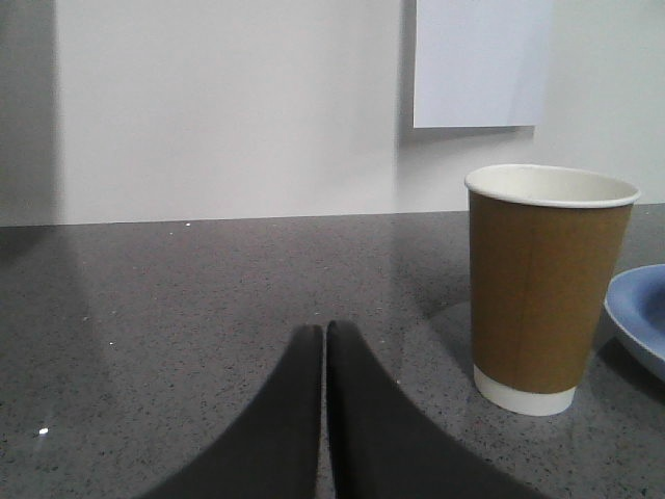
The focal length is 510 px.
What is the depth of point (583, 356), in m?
0.287
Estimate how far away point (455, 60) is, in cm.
61.9
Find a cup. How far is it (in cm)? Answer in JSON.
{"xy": [548, 286], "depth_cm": 26.2}
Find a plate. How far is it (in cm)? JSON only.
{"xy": [639, 312], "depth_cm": 39.1}
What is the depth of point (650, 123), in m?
0.696
